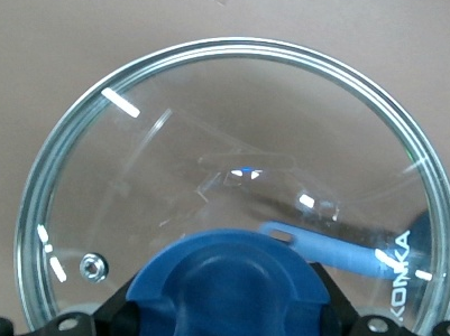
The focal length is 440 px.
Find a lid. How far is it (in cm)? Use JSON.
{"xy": [260, 136], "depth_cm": 46.7}
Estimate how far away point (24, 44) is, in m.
0.485
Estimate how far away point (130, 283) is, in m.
0.128
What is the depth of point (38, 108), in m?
0.499
